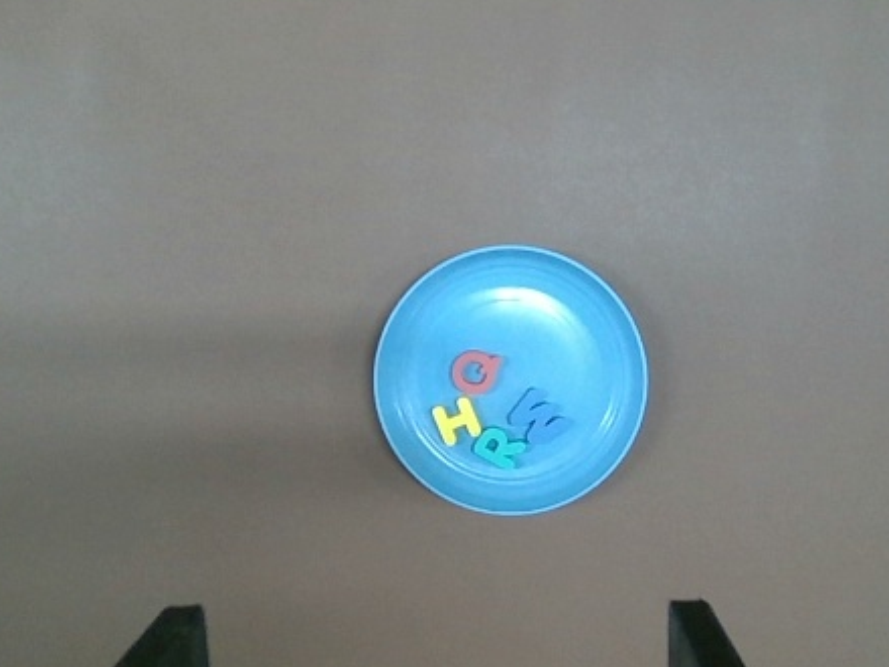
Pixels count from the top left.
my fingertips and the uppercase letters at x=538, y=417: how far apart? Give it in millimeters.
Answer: I estimate 423 mm.
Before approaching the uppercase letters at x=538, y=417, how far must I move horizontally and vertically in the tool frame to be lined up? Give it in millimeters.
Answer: It's 50 mm right and 55 mm down.
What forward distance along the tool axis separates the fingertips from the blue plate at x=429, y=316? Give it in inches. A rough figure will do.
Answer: 16 in from the fingertips.
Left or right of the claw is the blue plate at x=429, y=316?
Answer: I'm going with left.
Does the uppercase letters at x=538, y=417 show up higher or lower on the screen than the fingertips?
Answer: The uppercase letters at x=538, y=417 is higher in the image.
